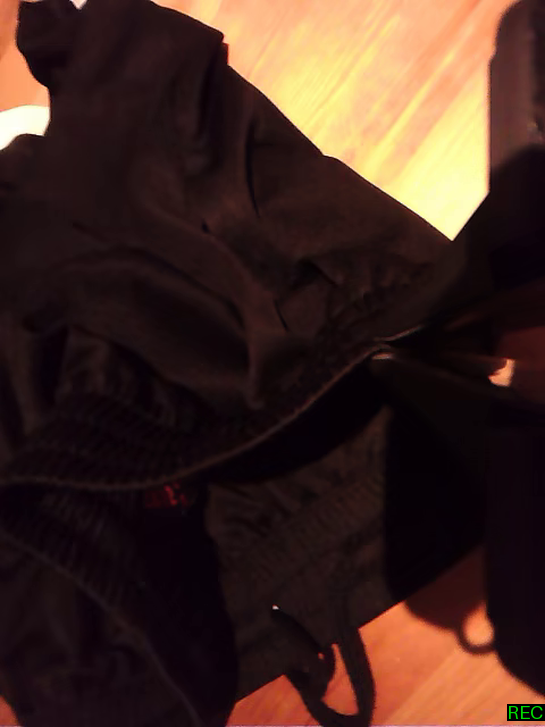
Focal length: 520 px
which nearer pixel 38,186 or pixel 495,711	pixel 495,711
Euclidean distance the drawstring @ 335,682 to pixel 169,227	22 cm
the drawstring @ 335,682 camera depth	23 cm
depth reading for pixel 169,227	25 cm
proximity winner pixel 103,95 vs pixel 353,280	pixel 353,280
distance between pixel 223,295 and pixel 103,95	13 cm
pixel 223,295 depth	24 cm
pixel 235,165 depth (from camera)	25 cm
